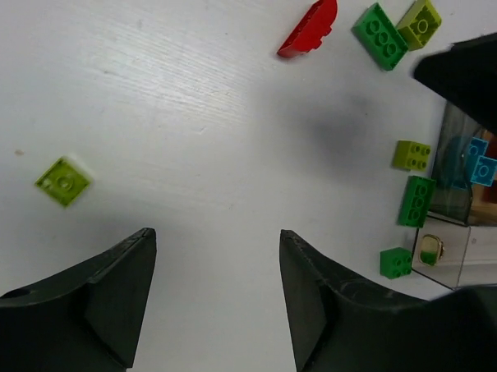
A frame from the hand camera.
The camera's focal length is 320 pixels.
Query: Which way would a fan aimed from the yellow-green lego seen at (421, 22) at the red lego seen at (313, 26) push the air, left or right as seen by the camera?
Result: left
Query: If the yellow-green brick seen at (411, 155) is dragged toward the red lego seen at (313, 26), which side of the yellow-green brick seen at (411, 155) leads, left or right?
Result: left
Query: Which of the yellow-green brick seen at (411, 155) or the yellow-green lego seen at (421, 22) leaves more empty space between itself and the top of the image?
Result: the yellow-green brick
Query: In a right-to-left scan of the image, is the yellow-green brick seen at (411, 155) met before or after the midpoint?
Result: before
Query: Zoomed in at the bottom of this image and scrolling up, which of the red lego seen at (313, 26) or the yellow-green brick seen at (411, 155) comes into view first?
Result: the yellow-green brick
